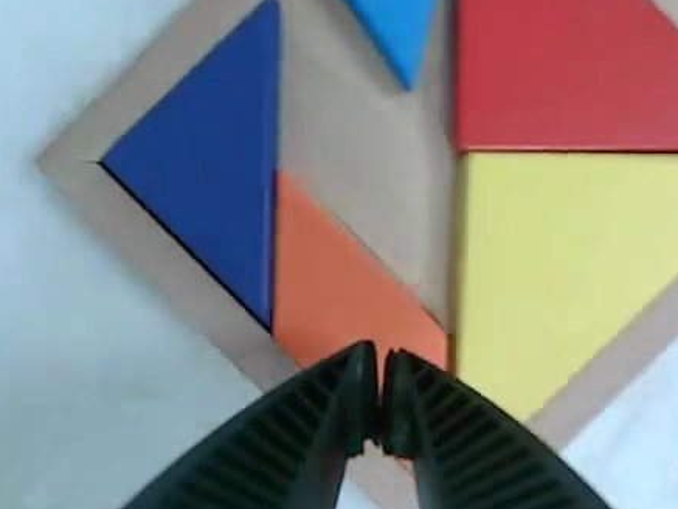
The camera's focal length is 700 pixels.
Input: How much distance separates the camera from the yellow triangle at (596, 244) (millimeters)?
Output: 142
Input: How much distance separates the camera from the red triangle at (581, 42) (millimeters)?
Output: 141
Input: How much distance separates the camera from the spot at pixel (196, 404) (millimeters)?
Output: 154
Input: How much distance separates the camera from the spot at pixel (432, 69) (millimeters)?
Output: 150
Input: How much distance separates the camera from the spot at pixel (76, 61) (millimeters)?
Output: 154
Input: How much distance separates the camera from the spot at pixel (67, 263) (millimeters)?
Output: 155
